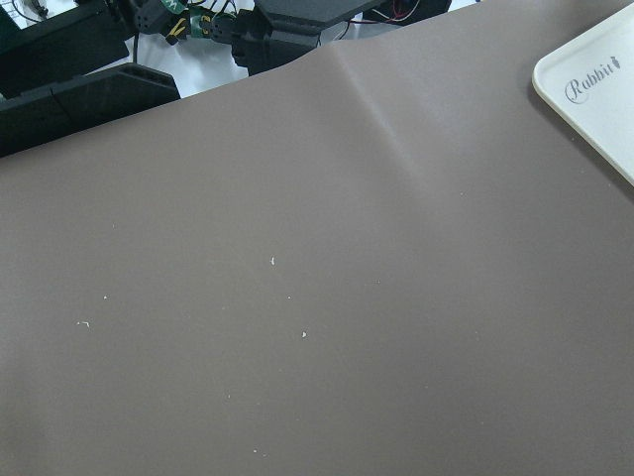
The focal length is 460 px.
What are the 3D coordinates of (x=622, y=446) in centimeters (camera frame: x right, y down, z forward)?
(24.0, 16.2, 35.9)

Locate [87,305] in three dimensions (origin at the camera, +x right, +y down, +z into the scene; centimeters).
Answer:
(-19.5, 5.5, 39.1)

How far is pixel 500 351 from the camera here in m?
0.39

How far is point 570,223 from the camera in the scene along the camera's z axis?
0.43 metres

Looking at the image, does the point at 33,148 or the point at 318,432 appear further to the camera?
the point at 33,148

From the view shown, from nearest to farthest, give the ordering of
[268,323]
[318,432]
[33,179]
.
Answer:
1. [318,432]
2. [268,323]
3. [33,179]

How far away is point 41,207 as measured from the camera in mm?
425

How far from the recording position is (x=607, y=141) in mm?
466

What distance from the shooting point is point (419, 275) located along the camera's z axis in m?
0.41

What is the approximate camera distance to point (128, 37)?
1.975 feet

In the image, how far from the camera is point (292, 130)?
463mm

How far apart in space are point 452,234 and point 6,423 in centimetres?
40.0

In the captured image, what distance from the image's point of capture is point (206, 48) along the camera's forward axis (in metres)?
0.62

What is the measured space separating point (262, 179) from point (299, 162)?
0.135 feet

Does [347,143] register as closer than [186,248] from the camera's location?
No

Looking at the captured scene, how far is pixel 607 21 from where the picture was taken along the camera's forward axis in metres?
0.52

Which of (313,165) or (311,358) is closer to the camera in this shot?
(311,358)

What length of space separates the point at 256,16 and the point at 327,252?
11.64 inches

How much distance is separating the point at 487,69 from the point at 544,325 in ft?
0.91

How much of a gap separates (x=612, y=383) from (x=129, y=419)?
39.0 cm

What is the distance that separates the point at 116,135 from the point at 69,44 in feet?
0.68

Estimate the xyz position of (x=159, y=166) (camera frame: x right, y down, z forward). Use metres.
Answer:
(-0.152, -0.072, 0.444)

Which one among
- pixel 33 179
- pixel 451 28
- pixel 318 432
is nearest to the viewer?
pixel 318 432
